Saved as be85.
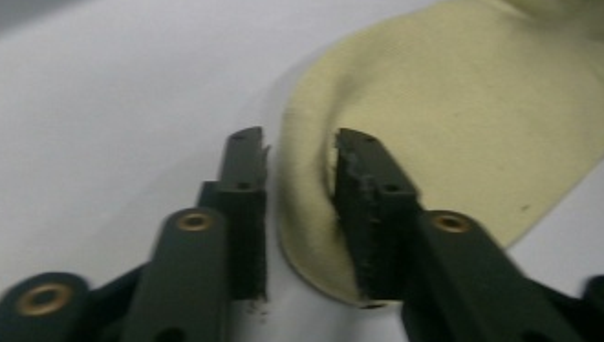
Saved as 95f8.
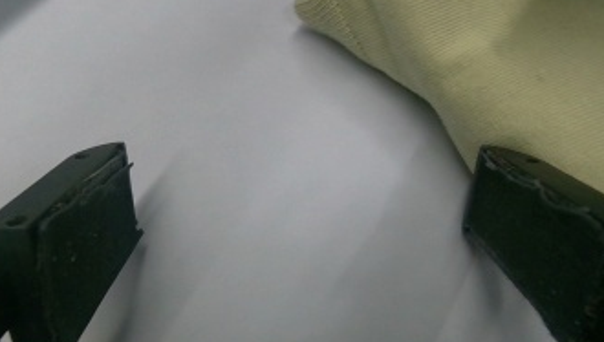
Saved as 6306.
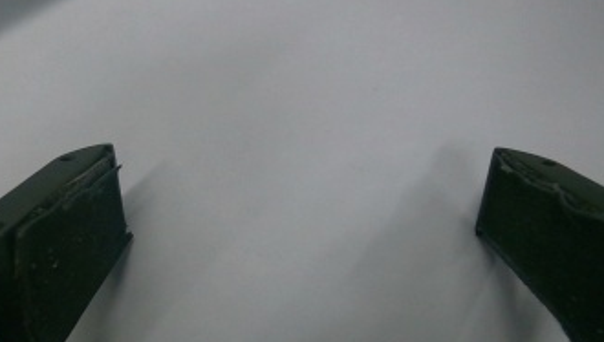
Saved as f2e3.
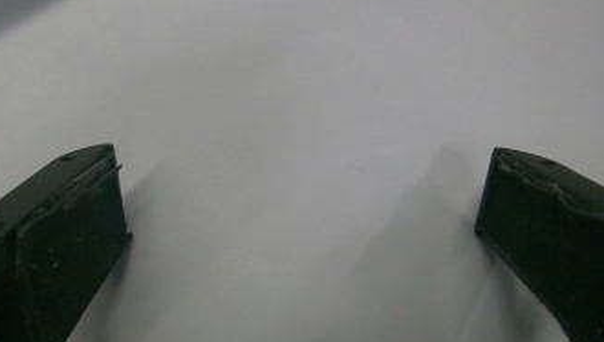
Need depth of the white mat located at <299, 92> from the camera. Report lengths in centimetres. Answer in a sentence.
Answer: From the look of it, the white mat located at <299, 92> is 11.6 cm from the camera.
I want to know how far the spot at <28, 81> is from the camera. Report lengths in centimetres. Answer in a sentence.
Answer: The depth of the spot at <28, 81> is 11.0 cm.
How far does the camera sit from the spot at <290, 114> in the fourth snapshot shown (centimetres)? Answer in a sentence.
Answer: In camera coordinates, the spot at <290, 114> in the fourth snapshot shown has a depth of 11.3 cm.
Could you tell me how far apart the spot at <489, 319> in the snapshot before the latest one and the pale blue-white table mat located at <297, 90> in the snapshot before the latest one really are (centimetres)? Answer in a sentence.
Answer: In the real scene, the spot at <489, 319> in the snapshot before the latest one and the pale blue-white table mat located at <297, 90> in the snapshot before the latest one are separated by 7.6 cm, point to point.
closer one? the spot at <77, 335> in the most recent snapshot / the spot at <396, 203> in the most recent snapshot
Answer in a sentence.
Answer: Between the spot at <77, 335> in the most recent snapshot and the spot at <396, 203> in the most recent snapshot, the one closer to the camera is the spot at <77, 335> in the most recent snapshot.
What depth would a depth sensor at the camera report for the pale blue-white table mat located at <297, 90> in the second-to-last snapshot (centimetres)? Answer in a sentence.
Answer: The camera's distance to the pale blue-white table mat located at <297, 90> in the second-to-last snapshot comes out to 11.6 cm.
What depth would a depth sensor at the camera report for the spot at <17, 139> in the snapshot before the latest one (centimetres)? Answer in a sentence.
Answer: The estimated depth of the spot at <17, 139> in the snapshot before the latest one from the camera is 10.2 cm.
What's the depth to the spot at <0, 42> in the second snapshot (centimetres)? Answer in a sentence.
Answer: The depth of the spot at <0, 42> in the second snapshot is 12.0 cm.
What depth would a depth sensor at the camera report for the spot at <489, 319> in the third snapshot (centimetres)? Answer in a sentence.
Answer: Measured from the camera, the spot at <489, 319> in the third snapshot is 9.4 cm away.
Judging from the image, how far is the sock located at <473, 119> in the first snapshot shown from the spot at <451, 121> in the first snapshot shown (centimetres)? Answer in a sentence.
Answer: The sock located at <473, 119> in the first snapshot shown and the spot at <451, 121> in the first snapshot shown sit about 0.9 cm from each other.
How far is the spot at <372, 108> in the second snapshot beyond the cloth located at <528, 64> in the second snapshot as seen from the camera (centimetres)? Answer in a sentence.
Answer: Along the viewing axis, the spot at <372, 108> in the second snapshot lies beyond the cloth located at <528, 64> in the second snapshot by 2.7 cm.
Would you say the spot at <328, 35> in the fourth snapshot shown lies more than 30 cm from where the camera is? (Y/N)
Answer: N
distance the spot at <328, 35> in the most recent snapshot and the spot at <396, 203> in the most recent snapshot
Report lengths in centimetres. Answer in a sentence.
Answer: Measured in 3D, the distance from the spot at <328, 35> in the most recent snapshot to the spot at <396, 203> in the most recent snapshot is 5.8 cm.
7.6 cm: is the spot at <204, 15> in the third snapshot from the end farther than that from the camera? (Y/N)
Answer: Y
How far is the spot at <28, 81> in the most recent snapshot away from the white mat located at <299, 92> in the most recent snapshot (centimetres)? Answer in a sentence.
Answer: Between the spot at <28, 81> in the most recent snapshot and the white mat located at <299, 92> in the most recent snapshot, the distance is 7.9 cm.
